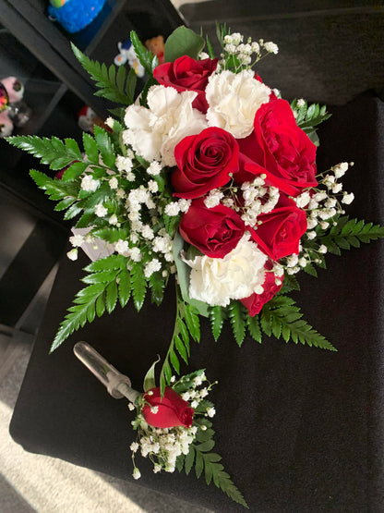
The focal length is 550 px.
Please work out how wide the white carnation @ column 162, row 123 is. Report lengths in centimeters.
6.7 cm.
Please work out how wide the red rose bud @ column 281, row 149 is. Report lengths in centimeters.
7.3 cm.
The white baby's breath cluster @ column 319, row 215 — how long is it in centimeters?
11.0 cm.
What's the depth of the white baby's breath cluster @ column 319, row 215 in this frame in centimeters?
48.8 cm.
